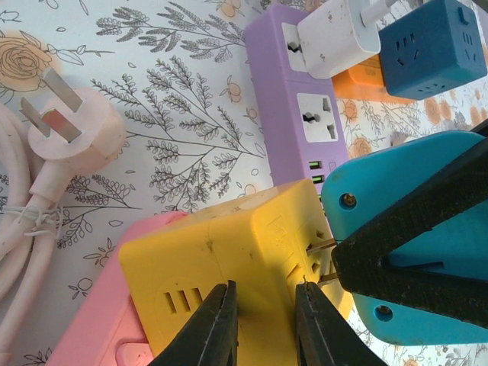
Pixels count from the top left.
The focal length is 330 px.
the dark blue cube socket at pixel (431, 56) left/right of gripper ... right
the purple power strip at pixel (280, 83) relative offset (hand frame) ... right: 1.0 cm, then up: 3.9 cm, then forward: 15.0 cm
in-hand camera vertical offset from the tool axis to the dark blue cube socket at pixel (431, 56) ... up: 5.3 cm
